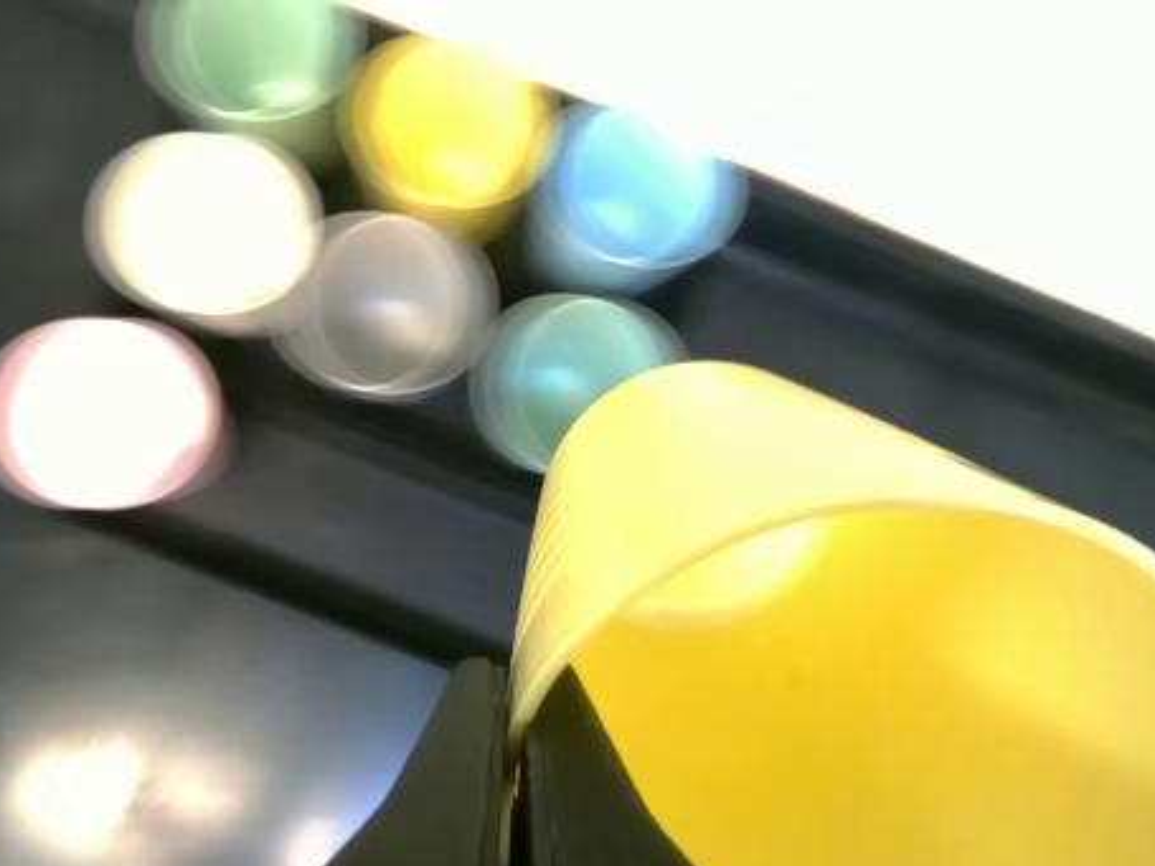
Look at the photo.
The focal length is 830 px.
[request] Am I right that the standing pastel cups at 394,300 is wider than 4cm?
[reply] yes
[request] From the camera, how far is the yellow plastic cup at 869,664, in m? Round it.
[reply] 0.14m
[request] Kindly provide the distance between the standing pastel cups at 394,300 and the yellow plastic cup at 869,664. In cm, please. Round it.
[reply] 24cm
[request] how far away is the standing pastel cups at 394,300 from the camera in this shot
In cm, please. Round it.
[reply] 34cm
